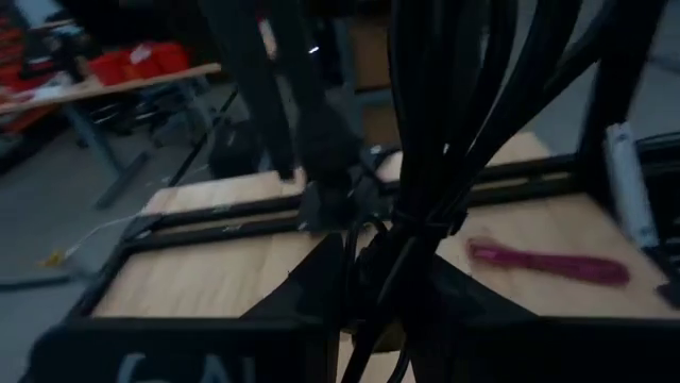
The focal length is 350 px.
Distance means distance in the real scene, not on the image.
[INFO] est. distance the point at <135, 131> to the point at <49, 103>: 5.3 ft.
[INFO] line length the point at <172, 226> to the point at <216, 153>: 6.0 ft.
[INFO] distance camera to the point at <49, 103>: 6.5 ft.
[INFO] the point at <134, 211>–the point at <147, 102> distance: 5.2 ft.
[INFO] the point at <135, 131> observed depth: 11.6 ft.
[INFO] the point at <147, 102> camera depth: 11.3 ft.
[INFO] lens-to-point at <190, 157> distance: 9.4 ft.
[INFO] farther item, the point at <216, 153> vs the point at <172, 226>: The point at <216, 153>.
